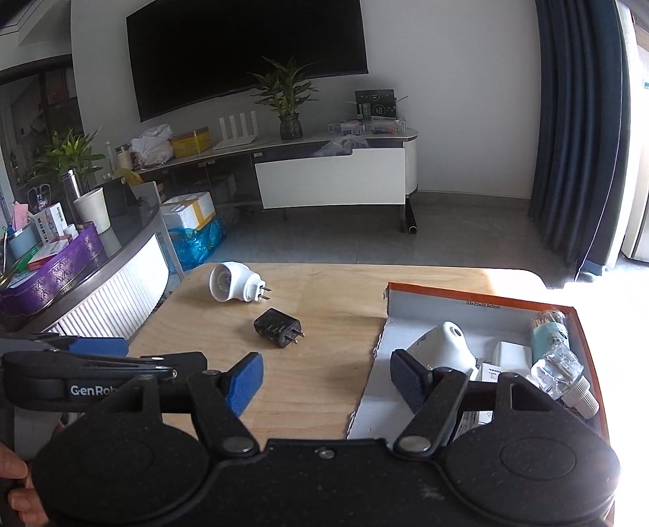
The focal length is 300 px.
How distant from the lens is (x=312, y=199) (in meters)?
1.168

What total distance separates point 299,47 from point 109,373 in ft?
4.903

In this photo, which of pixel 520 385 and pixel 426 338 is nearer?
pixel 520 385

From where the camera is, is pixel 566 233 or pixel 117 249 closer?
pixel 117 249

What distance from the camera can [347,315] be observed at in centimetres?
36.2

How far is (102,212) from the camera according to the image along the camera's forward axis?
583 millimetres

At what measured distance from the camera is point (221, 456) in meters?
0.053

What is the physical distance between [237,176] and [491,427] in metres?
1.656

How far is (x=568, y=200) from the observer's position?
88.5 centimetres

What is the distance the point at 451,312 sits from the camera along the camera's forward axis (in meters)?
0.307

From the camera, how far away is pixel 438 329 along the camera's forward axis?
240 mm

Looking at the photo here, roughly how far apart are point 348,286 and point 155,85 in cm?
174.5

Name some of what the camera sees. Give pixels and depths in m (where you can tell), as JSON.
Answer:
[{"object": "white rectangular block", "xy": [509, 355], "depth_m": 0.242}, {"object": "clear faceted bottle", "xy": [562, 373]}, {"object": "blue-labelled bottle", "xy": [550, 330], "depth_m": 0.235}, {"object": "cardboard box", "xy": [446, 294], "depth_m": 0.301}]

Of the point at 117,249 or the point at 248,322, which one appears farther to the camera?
the point at 117,249

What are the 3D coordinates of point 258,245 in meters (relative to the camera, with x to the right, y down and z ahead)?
(-0.302, -0.183, 1.345)

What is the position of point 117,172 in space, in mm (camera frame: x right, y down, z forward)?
(-1112, -604, 1257)

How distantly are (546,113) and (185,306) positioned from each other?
1533mm

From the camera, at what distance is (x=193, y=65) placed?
117.0 centimetres
